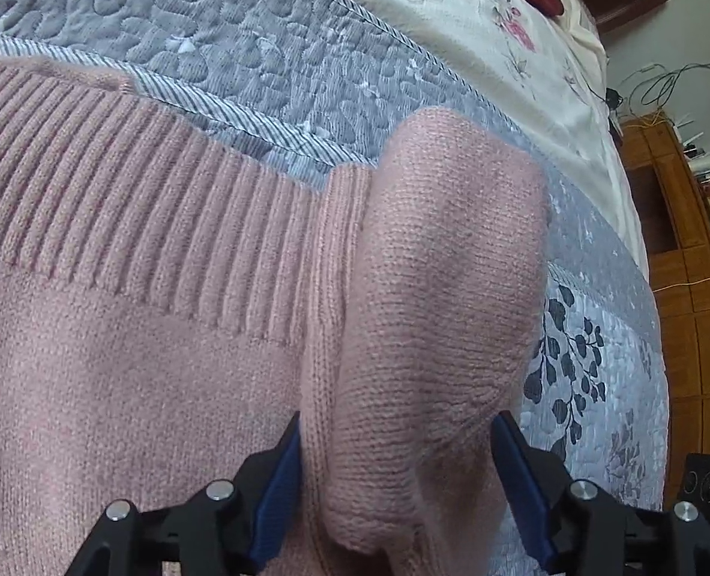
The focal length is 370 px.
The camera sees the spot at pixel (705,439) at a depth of 87.4cm.
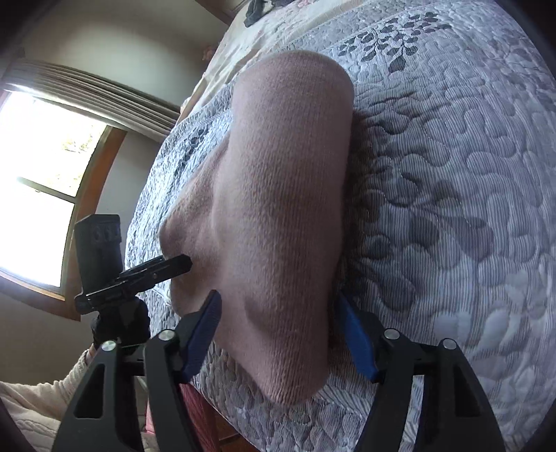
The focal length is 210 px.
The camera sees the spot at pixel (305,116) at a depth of 10.5cm.
